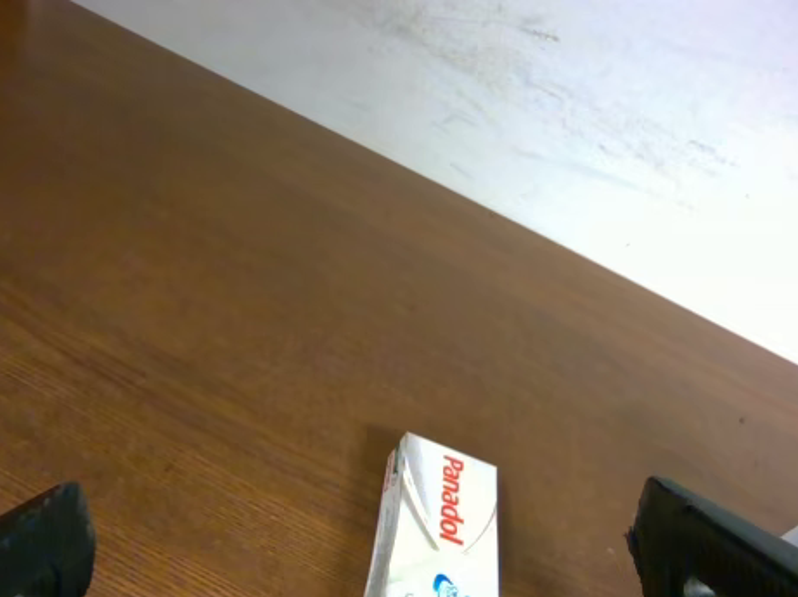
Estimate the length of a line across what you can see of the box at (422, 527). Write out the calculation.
Physical size ~ 5.4 cm
Edge pixels: (378, 527), (495, 527)
Size in pixels = 495 - 378 = 117 px
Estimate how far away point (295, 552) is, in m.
0.24
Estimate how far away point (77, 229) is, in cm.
34.9
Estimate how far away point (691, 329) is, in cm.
56.1
